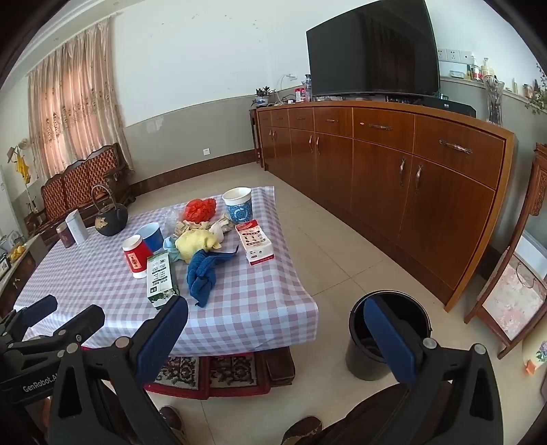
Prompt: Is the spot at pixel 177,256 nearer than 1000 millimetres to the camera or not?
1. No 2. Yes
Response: 2

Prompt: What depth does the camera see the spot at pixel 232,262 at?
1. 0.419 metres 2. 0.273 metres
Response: 1

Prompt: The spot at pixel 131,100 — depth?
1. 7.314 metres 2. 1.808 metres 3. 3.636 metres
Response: 2

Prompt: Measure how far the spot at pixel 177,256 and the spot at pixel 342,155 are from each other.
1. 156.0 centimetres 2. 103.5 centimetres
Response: 2

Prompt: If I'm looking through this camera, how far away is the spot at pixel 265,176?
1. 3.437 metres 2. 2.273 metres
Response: 2

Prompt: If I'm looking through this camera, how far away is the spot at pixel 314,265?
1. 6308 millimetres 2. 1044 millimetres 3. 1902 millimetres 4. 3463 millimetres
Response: 2

